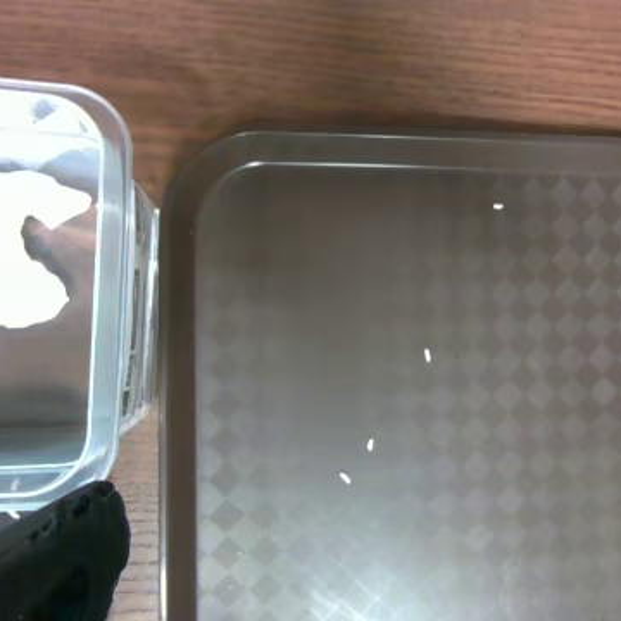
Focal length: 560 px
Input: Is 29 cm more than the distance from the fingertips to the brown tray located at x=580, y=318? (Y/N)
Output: Y
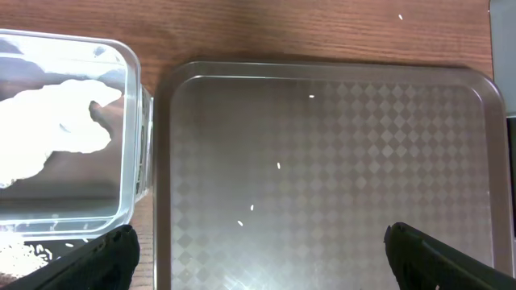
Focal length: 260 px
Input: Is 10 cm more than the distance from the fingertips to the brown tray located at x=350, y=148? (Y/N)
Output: N
